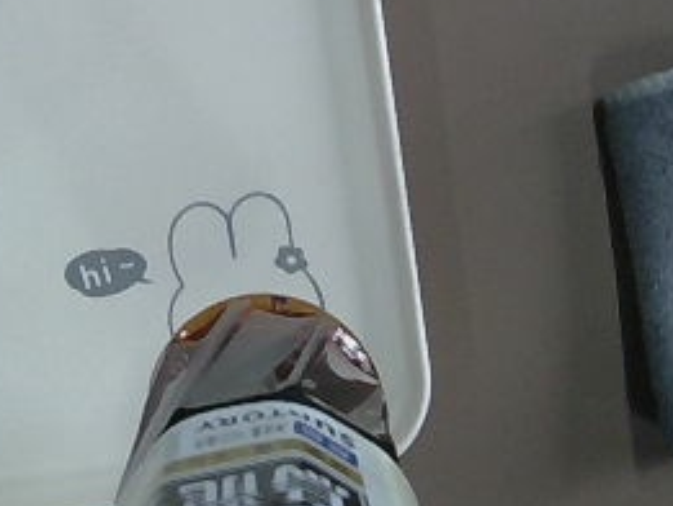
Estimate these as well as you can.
Q: Which is the more distant of pixel (498, 107) and pixel (297, 406)?
A: Pixel (498, 107).
Q: From where this photo was taken, how far away is pixel (648, 295)? Roughly is fine.
A: Approximately 402 mm.
Q: Let me know the depth of pixel (308, 491). Roughly is fine.
A: Approximately 118 mm.
Q: So how far away from us is pixel (390, 156) in this picture? Roughly is fine.
A: Approximately 401 mm.
Q: How far into the scene is pixel (76, 135), counting from the camera? Roughly is fine.
A: Approximately 399 mm.
Q: camera to pixel (426, 450) distance pls
Roughly is fine.
A: Approximately 421 mm.
